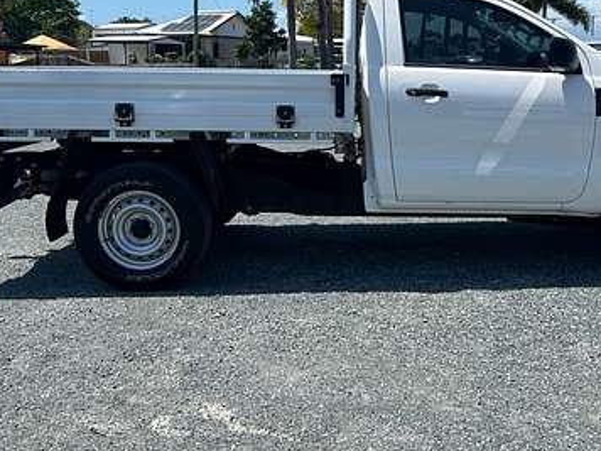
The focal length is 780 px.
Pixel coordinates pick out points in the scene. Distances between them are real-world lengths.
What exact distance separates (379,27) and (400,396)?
2.66 meters

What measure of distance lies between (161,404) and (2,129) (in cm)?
250

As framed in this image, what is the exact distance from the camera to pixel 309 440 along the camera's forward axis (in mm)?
3508

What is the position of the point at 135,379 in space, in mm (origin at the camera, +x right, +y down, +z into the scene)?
(-848, 793, 4190)

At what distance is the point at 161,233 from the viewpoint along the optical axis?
559 cm

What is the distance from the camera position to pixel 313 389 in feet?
13.1

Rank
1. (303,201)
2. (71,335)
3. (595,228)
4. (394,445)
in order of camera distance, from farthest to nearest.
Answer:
(595,228) → (303,201) → (71,335) → (394,445)

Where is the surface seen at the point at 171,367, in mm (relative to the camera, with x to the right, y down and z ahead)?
(-687, 757, 4317)

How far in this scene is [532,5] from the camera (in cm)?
4080

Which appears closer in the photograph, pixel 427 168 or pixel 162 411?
pixel 162 411

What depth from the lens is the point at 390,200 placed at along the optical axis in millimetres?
5482

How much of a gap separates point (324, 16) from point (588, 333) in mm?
18565

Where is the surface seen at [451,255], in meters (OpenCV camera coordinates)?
(1.22, 0.25, 6.29)

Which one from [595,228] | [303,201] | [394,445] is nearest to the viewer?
[394,445]

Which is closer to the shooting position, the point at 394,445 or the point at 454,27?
the point at 394,445

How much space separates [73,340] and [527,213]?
10.3ft

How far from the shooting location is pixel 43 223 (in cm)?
794

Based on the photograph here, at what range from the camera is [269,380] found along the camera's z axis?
410 cm

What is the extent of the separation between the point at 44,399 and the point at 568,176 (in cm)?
359

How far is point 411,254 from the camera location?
6.39 meters

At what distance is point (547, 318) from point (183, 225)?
251cm

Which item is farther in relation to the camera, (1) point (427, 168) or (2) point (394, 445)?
(1) point (427, 168)

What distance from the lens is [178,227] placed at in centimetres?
553
